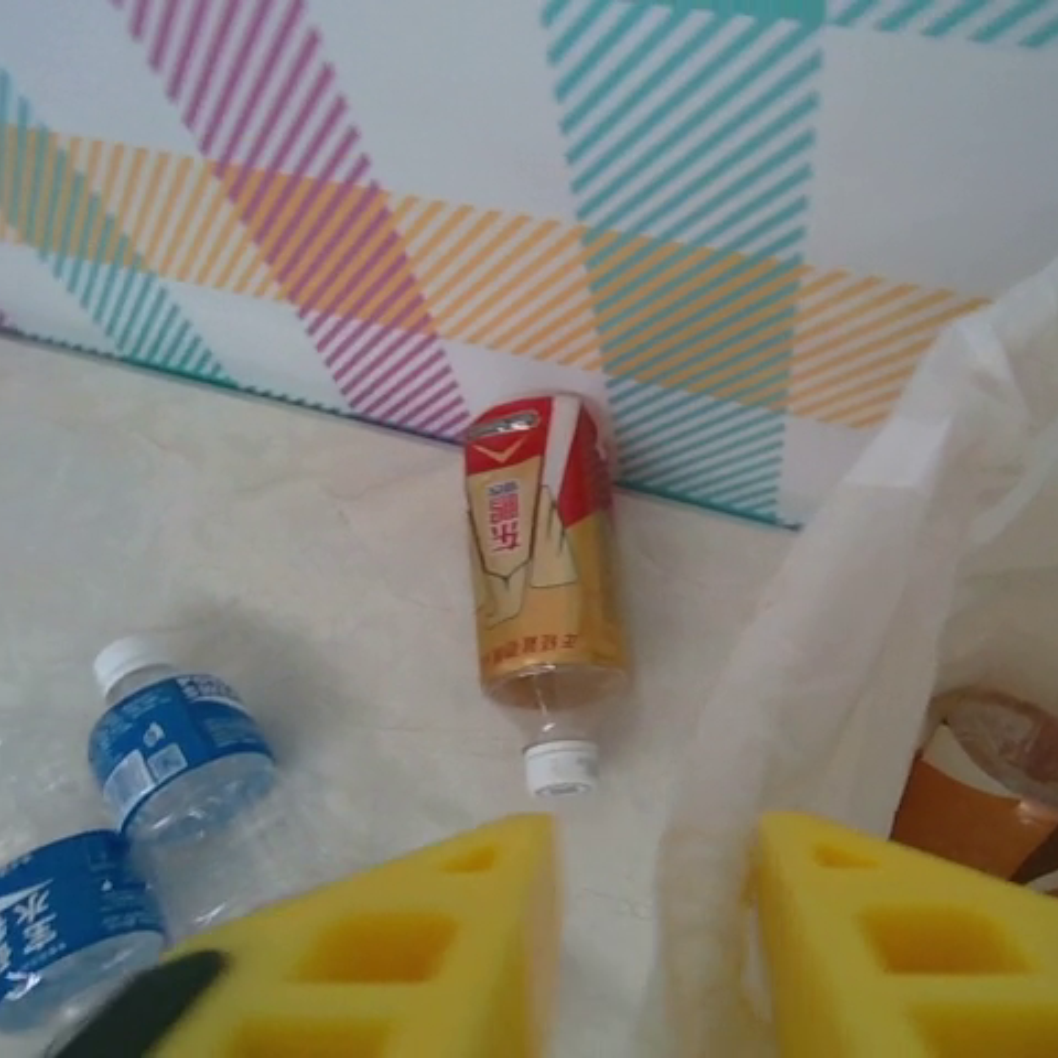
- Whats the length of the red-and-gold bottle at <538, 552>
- Around 0.184m long.
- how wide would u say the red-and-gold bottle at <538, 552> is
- roughly 0.063m
